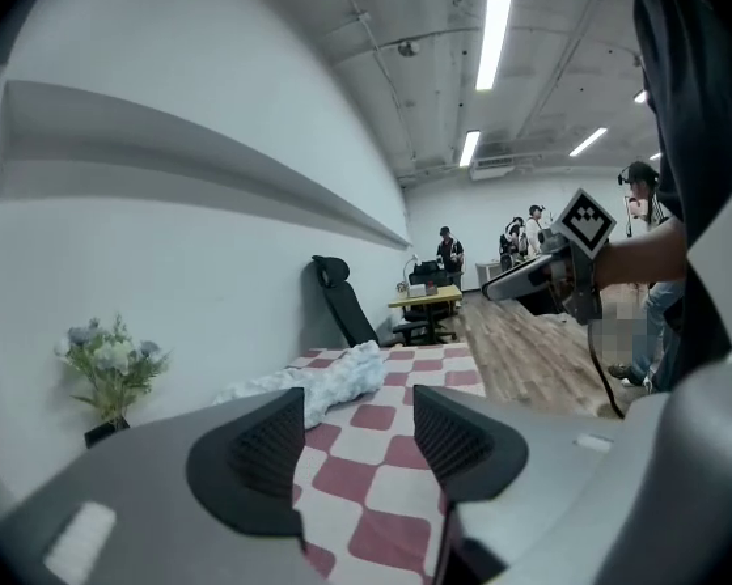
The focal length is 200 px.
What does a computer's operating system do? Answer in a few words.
Manages hardware and runs programs

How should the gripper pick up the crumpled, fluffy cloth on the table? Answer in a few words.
Pinch a raised fold, lift gently

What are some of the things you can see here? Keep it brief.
Flowers, checkered cloth, office chair, desk, people, ceiling lights

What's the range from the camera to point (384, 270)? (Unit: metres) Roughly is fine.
roughly 2.3 m

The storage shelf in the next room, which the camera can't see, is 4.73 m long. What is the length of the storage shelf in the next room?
The storage shelf is 4.73 m long.

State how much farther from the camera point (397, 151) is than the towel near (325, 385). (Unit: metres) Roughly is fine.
roughly 2.8 m

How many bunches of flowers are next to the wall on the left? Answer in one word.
One

